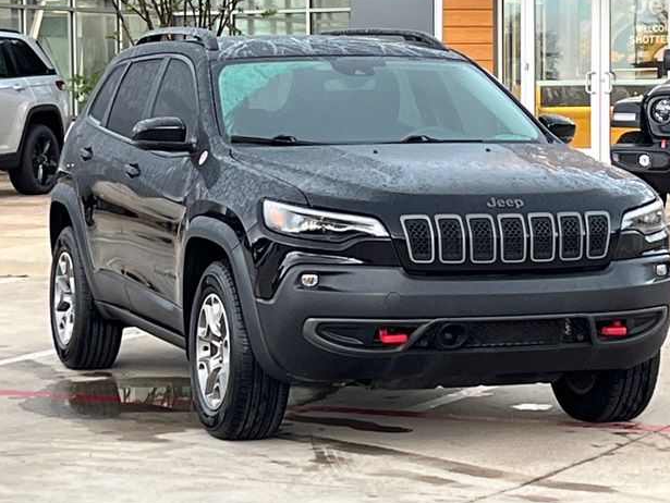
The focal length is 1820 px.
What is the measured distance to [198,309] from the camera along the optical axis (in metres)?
7.50

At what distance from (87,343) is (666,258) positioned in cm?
323

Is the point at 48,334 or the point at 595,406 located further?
the point at 48,334

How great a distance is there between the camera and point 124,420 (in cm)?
791

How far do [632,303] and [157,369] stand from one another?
3156 mm

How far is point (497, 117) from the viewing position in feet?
27.5

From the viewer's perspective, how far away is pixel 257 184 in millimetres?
7190

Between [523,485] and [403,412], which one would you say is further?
[403,412]

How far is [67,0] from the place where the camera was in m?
29.9

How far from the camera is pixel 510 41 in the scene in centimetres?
2472

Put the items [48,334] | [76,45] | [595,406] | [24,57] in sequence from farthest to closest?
1. [76,45]
2. [24,57]
3. [48,334]
4. [595,406]

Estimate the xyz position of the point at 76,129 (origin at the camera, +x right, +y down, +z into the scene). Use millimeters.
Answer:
(-1364, -647, 9605)

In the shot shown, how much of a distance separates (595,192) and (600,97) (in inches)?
658

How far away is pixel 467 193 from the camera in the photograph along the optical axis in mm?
7013

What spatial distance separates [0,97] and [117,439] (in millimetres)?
14437

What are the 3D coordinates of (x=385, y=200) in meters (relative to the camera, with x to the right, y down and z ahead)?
(0.19, -0.19, 6.93)

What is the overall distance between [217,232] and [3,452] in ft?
3.97

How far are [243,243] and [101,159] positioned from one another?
2.05 m

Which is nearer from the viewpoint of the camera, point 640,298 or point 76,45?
point 640,298

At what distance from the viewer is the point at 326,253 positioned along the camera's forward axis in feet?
22.6

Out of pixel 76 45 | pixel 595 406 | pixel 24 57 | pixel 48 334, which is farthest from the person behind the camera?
pixel 76 45

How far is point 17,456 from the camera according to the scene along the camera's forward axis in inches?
279

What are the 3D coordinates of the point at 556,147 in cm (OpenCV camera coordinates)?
(98, -46, 808)
